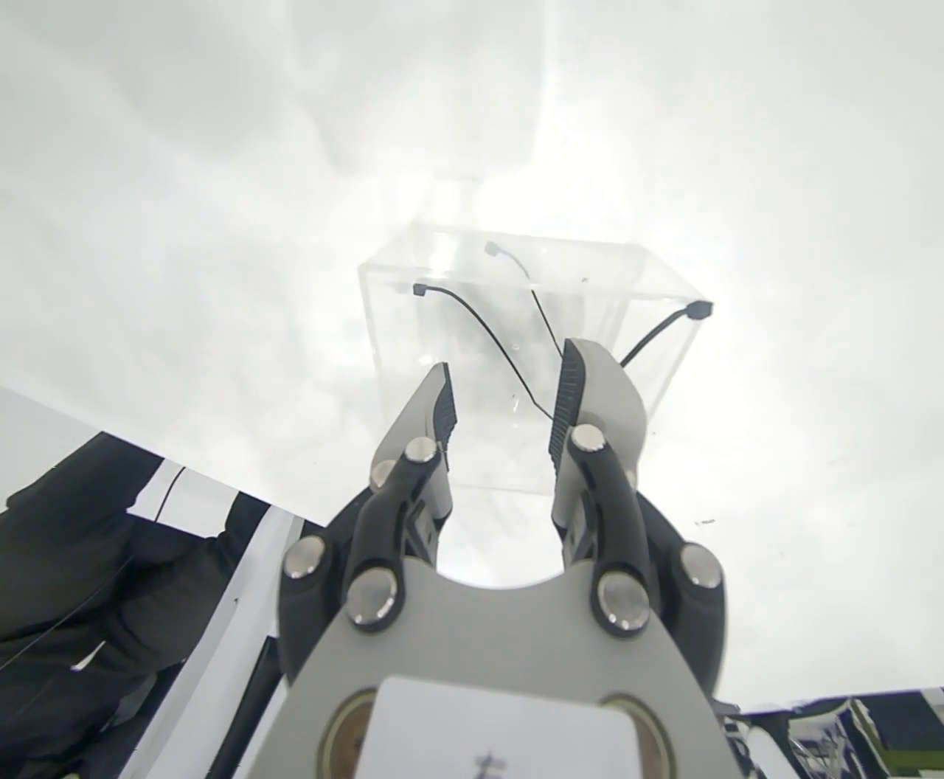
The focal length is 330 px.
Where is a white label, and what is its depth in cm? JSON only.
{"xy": [428, 729], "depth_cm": 4.3}
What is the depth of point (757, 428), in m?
0.169
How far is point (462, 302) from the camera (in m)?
0.138
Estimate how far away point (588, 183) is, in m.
0.111
